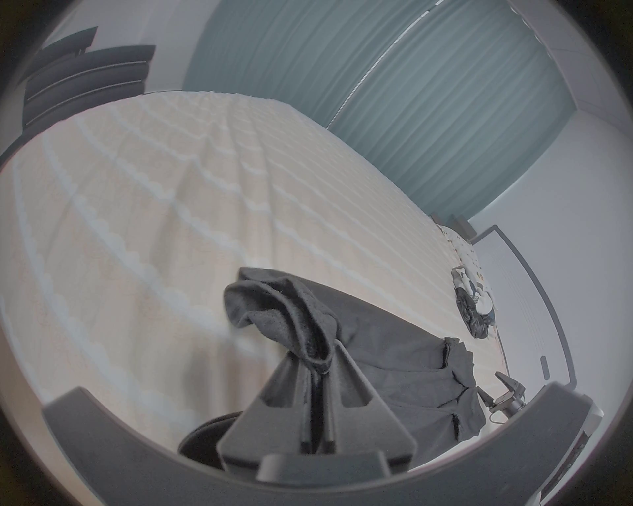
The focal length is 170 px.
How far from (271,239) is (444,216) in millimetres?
2031

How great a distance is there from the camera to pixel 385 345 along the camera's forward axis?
0.202m

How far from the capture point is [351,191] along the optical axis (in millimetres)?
468

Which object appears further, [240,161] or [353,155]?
[353,155]

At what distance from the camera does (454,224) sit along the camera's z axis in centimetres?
151.2

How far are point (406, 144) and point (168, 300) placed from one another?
1701 millimetres

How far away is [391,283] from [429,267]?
0.303m

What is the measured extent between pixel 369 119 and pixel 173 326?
1635 millimetres

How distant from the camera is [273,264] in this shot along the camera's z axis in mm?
187

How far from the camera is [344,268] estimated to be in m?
0.257

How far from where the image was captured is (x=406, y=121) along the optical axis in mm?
1070

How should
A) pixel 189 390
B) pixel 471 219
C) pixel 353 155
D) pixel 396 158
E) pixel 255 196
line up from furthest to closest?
pixel 471 219
pixel 396 158
pixel 353 155
pixel 255 196
pixel 189 390

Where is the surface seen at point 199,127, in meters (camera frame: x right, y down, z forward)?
(-0.224, -0.241, 0.241)

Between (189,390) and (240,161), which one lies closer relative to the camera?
(189,390)

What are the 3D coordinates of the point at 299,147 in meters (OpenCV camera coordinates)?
(-0.050, -0.319, 0.462)

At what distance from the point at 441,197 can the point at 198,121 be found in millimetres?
1927

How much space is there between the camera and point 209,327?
0.116 m

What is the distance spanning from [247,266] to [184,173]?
15.4cm

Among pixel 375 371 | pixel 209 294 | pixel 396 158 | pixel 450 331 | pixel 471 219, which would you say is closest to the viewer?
pixel 209 294

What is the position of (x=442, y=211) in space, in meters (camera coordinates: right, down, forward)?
(1.349, -0.441, 1.537)

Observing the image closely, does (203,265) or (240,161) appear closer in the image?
(203,265)

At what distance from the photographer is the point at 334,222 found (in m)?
0.315

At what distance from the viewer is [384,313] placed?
0.761 feet
